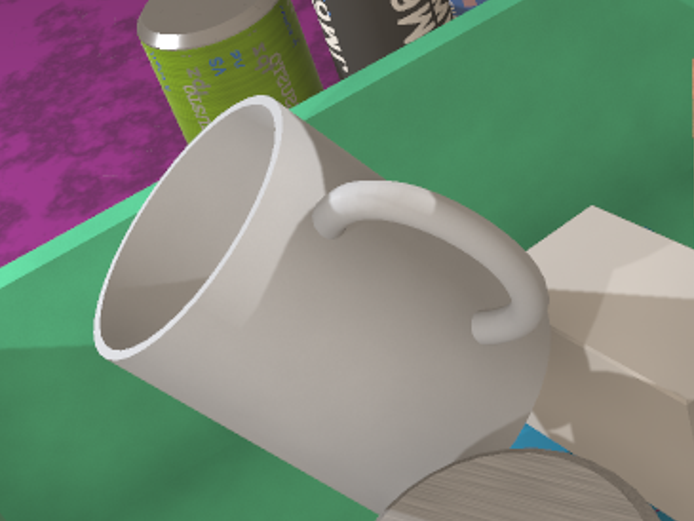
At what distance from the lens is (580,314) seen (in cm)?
40.8

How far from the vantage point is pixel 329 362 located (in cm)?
34.8

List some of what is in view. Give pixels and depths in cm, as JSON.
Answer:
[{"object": "mug", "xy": [326, 307], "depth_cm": 34.3}]

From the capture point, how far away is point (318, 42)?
2.475ft

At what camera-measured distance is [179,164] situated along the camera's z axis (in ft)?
1.321

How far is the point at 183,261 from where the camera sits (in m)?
0.411

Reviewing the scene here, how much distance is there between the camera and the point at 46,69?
0.827 m
